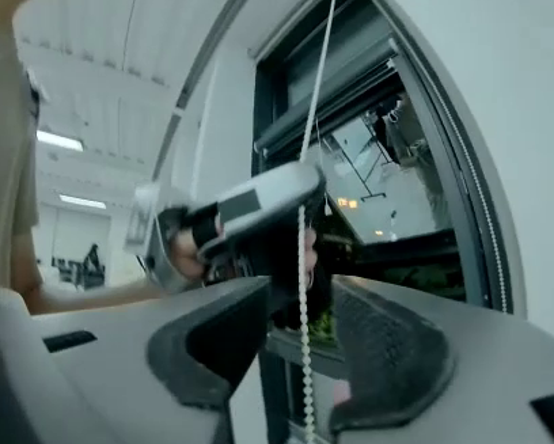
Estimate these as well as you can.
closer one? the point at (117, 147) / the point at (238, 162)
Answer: the point at (238, 162)
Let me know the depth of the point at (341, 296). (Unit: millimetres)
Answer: ~103 millimeters
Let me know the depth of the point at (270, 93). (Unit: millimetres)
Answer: ~1115 millimeters
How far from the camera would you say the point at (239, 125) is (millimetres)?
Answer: ~940 millimeters
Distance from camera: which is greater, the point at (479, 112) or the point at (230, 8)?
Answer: the point at (230, 8)
